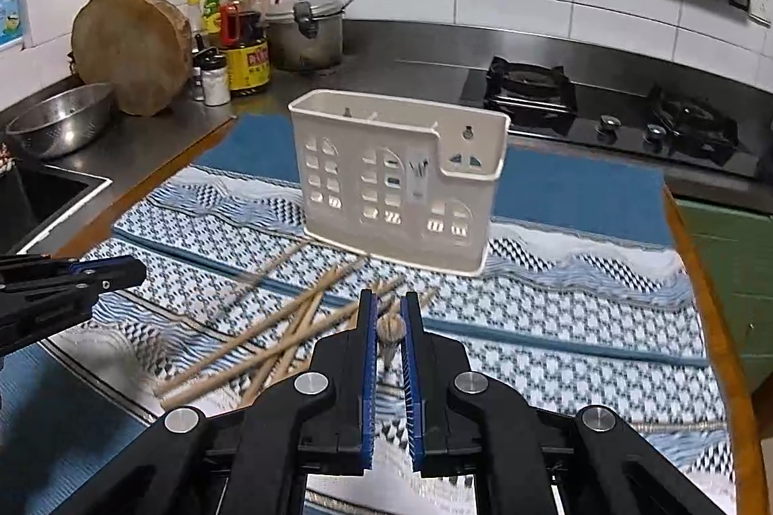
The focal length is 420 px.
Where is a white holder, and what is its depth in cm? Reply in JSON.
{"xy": [398, 173], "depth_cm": 35.1}
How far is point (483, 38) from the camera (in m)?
1.066
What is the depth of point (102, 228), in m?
0.465
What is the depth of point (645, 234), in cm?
42.5
